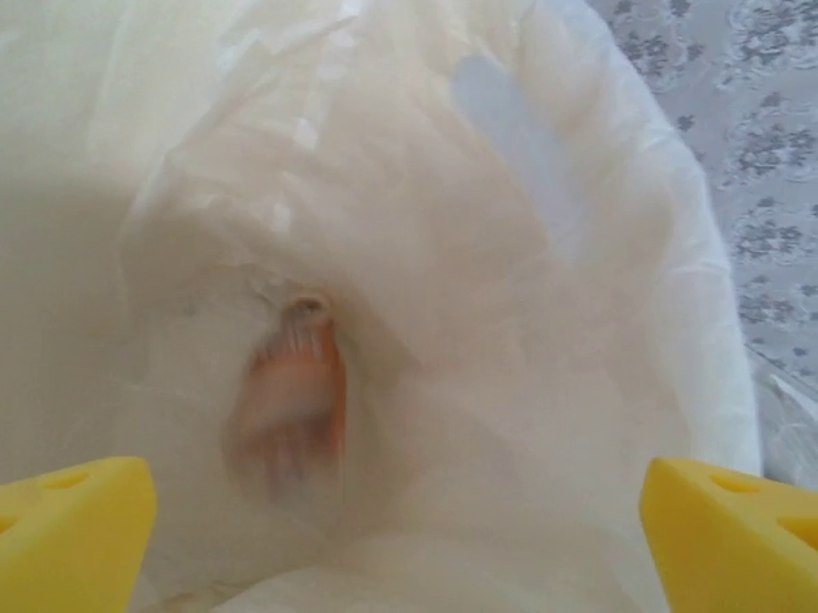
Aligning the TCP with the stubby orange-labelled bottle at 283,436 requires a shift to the left.
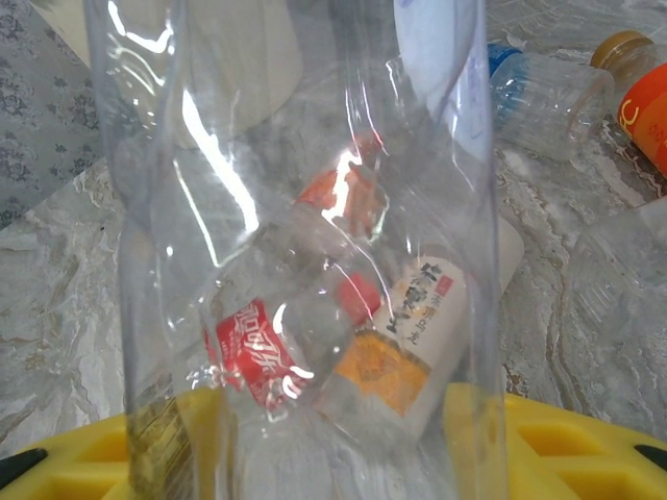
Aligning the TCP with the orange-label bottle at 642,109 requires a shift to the right.
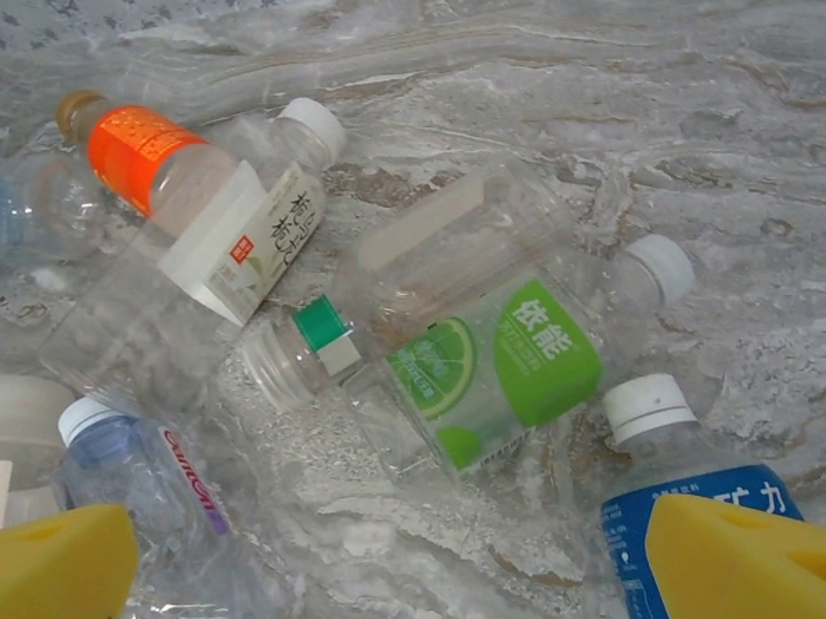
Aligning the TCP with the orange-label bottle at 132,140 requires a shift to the left.
